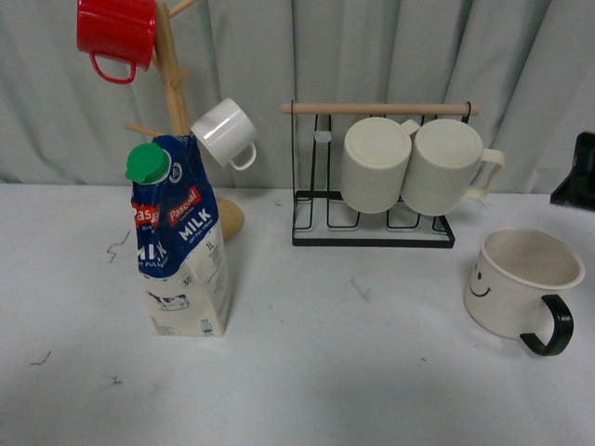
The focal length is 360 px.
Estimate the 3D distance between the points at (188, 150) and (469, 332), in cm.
35.0
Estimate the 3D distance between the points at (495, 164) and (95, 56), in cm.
46.5
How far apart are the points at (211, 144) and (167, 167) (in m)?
0.195
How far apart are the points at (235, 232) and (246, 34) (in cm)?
26.4
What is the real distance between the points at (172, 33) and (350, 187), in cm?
26.5
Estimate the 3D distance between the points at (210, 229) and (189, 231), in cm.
2.4
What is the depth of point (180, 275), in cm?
32.4
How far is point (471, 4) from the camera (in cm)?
43.3
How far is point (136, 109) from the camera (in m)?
0.535
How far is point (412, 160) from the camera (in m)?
0.422
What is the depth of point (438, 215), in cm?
52.3
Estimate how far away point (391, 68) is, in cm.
48.3
